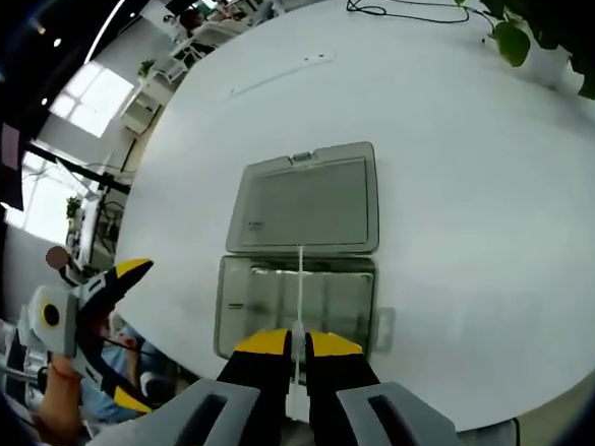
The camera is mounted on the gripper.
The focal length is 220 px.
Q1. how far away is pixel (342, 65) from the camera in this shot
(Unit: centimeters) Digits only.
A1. 30.3

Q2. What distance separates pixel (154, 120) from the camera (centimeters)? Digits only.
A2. 334.7

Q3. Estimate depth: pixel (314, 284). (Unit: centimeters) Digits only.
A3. 21.5

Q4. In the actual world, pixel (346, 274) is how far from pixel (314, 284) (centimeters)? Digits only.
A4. 3.5

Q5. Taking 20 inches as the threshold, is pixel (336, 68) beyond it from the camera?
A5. nope

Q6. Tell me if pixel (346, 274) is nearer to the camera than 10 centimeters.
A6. nope

